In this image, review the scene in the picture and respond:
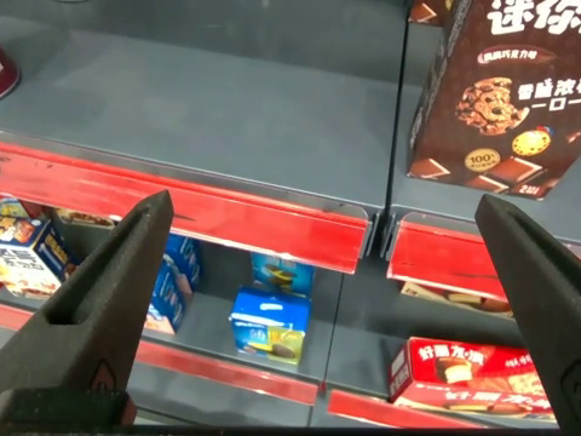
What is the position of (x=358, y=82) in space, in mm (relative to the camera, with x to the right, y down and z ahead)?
(55, -110, 322)

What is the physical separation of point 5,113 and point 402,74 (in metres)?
0.31

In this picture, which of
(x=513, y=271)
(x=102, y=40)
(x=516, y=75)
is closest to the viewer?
(x=513, y=271)

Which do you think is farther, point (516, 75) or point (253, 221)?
point (253, 221)

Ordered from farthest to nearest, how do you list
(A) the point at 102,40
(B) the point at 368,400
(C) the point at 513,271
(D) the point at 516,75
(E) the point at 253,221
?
(B) the point at 368,400 > (A) the point at 102,40 > (E) the point at 253,221 > (D) the point at 516,75 > (C) the point at 513,271

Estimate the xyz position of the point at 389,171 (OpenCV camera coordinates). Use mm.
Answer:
(66, -31, 265)

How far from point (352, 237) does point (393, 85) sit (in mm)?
147

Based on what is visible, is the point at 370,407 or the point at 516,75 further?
the point at 370,407

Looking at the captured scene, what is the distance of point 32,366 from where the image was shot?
6.8 centimetres

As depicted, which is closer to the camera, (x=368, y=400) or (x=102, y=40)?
(x=102, y=40)

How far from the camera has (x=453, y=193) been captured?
251 mm

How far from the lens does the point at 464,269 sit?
244 mm

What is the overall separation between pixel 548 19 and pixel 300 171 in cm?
15.2

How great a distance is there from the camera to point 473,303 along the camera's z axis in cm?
59.7

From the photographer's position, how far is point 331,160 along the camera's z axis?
10.61 inches

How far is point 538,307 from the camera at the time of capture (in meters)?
0.09

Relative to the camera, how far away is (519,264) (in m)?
0.10

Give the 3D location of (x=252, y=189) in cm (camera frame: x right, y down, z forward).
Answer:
(-2.5, -1.8, 25.8)

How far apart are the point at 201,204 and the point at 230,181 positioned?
0.03m

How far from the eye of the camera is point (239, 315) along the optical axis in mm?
486

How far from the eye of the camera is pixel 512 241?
0.10m

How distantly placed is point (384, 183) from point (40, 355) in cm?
21.9

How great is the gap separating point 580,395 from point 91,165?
0.919 ft
